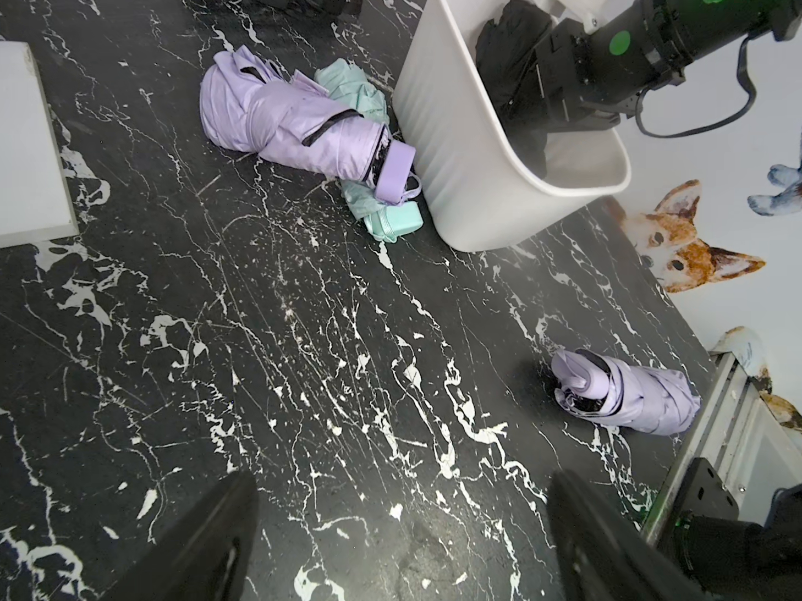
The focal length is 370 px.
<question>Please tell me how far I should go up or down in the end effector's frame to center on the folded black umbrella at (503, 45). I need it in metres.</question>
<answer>0.116 metres up</answer>
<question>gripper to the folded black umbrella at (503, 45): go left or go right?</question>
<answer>right</answer>
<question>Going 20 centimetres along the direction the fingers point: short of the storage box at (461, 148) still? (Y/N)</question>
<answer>Y</answer>
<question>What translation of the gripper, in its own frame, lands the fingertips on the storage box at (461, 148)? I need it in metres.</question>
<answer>0.050 metres right, 0.039 metres up and 0.277 metres forward</answer>
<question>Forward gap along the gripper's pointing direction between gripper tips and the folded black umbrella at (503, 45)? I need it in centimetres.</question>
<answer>approx. 33.1 centimetres</answer>
